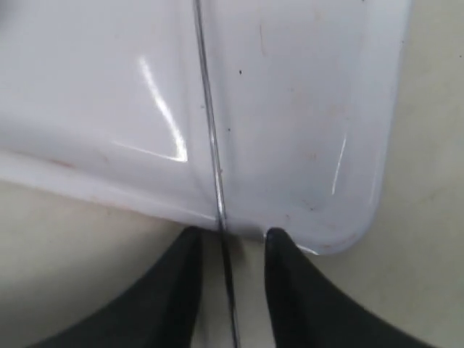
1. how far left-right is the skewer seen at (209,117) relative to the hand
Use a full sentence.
Lining my fingers up with the skewer seen at (209,117) takes a sideways move of 10 millimetres left.
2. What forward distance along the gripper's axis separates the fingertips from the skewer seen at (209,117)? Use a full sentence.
Projected onto the approach axis, the distance from the fingertips to the skewer seen at (209,117) comes to 25 millimetres.
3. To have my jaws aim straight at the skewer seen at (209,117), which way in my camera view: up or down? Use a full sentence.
For pointing at the skewer seen at (209,117), the required shift in the wrist image is up.
